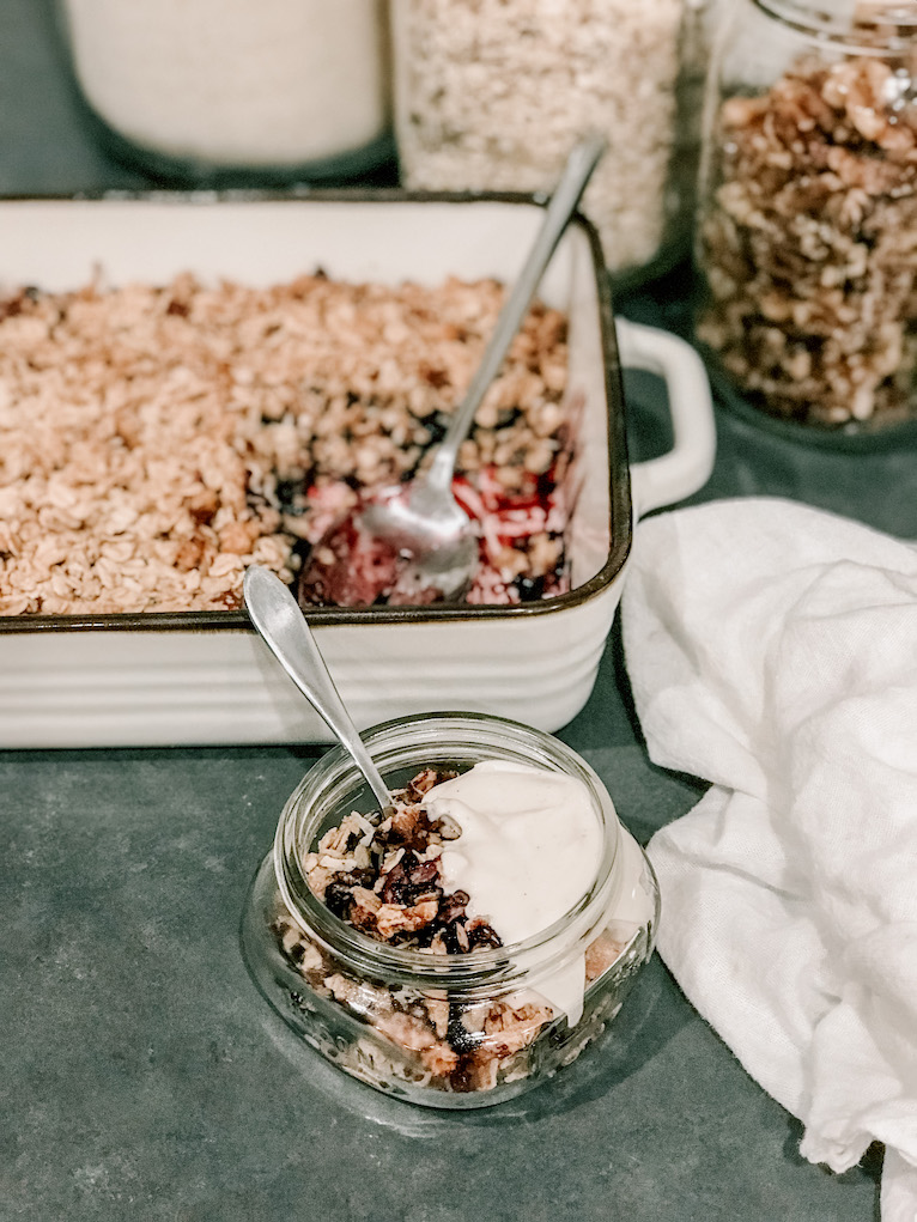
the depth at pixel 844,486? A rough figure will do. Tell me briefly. I'd say 62 cm.
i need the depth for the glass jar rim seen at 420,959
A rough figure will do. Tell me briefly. That's 41 cm.
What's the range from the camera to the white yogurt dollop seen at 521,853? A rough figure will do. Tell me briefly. 44 cm.
